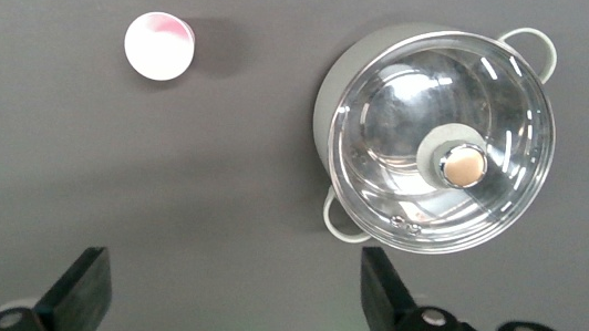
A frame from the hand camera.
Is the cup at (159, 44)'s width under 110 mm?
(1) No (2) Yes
(2)
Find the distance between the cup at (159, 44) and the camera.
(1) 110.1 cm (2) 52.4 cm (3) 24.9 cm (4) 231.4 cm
(2)
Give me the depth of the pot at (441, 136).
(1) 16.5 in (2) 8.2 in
(1)
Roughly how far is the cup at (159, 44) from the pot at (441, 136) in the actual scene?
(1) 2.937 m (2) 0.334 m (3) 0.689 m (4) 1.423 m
(2)
